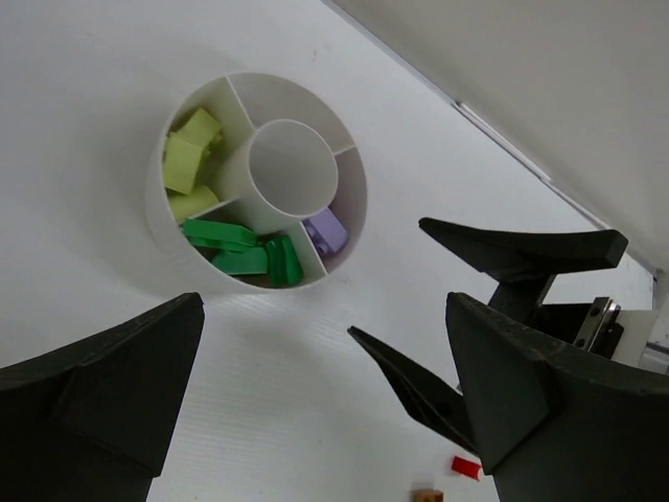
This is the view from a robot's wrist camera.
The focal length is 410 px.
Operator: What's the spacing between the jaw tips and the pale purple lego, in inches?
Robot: 6.1 inches.
